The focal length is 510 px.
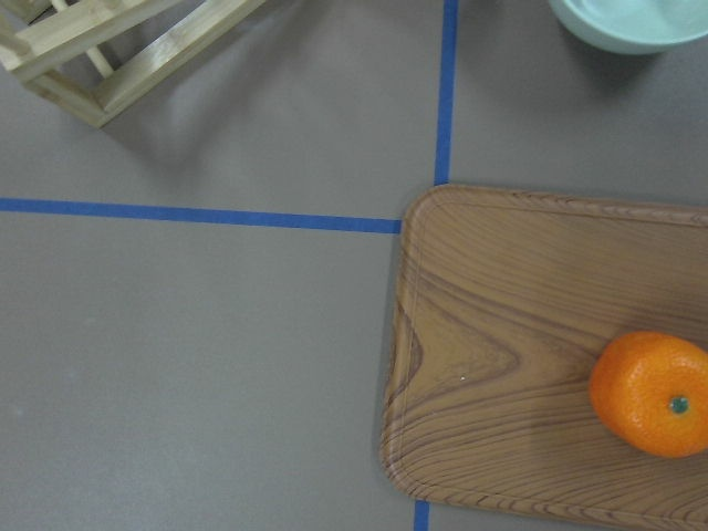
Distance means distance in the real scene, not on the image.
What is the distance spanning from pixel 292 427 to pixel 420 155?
0.212m

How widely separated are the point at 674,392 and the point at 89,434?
15.24 inches

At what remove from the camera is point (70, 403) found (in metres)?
0.378

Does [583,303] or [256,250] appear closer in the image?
[583,303]

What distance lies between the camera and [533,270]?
0.344m

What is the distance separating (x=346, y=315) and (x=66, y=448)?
0.750 ft

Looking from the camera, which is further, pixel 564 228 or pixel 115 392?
pixel 115 392

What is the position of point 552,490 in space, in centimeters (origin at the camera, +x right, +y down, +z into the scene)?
(13.1, 14.7, 33.9)

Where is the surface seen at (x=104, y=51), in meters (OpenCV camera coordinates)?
(-0.188, -0.163, 0.385)

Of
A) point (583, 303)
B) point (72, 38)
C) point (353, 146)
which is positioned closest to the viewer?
point (72, 38)

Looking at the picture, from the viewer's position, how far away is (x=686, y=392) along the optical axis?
0.938 ft

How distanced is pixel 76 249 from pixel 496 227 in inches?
11.96

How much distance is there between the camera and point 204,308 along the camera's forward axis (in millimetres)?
371

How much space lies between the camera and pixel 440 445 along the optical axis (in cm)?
34.6

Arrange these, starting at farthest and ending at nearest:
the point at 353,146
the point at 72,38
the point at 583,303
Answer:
the point at 353,146 > the point at 583,303 > the point at 72,38

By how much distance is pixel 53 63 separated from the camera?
291 mm

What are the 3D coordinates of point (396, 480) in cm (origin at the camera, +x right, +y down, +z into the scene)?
(2.8, 14.3, 34.7)

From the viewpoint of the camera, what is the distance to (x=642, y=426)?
289 mm

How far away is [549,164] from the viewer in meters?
0.354

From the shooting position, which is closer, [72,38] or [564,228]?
[72,38]

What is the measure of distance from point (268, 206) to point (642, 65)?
0.277 metres

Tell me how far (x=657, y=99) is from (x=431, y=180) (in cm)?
16.2

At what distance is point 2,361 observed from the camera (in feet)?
1.258
